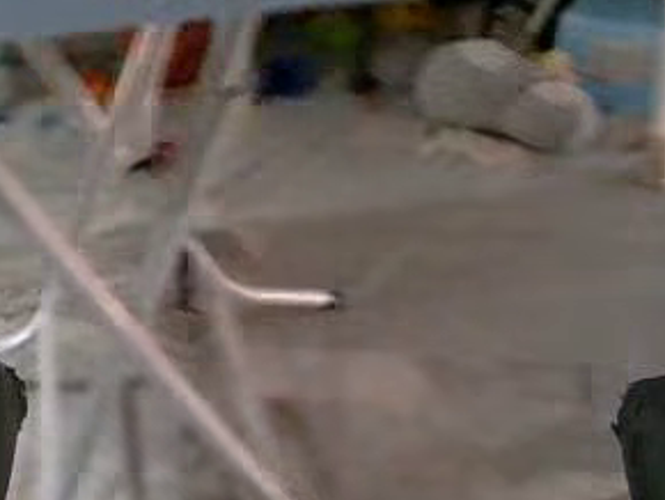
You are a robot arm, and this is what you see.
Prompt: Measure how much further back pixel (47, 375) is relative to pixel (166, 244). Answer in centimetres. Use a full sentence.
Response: The extra depth of pixel (47, 375) over pixel (166, 244) is 28.6cm.

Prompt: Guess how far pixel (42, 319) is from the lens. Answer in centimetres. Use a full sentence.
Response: From the viewpoint of this photo, pixel (42, 319) is 111.8cm away.

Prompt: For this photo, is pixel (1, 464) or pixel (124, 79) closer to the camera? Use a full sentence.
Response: In the comparison between pixel (1, 464) and pixel (124, 79), the closer to the camera is pixel (1, 464).

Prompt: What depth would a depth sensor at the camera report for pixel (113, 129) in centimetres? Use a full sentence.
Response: Seen from the camera, pixel (113, 129) lies at a depth of 100.5cm.

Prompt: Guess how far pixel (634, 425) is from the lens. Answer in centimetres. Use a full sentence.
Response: The depth at pixel (634, 425) is 10.1cm.

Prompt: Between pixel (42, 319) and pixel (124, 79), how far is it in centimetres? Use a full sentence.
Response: The real-world distance between pixel (124, 79) and pixel (42, 319) is approximately 32.8cm.

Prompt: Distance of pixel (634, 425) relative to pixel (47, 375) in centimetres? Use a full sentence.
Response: Measured point to point, pixel (47, 375) and pixel (634, 425) are 101.3cm apart.

